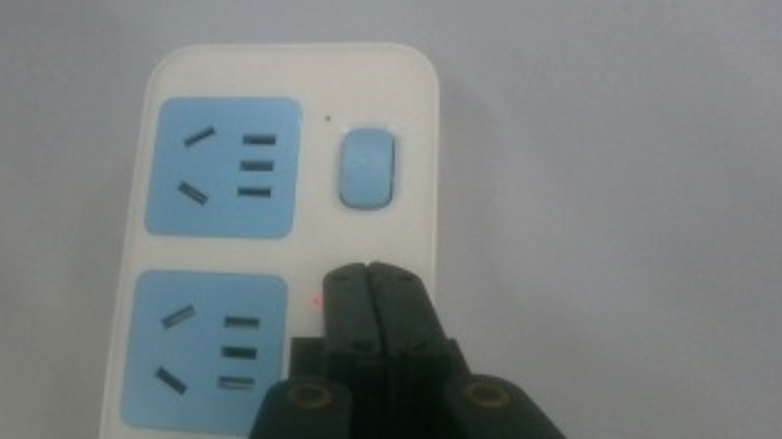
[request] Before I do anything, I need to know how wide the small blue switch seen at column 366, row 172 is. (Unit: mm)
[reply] approx. 11 mm
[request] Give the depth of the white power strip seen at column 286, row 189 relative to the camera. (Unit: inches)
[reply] approx. 4.7 in
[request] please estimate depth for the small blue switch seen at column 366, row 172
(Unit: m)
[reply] approx. 0.117 m
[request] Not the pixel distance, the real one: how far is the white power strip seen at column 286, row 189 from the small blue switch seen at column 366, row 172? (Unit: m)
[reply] approx. 0.018 m
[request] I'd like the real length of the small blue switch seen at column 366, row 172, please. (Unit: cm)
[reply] approx. 1.8 cm
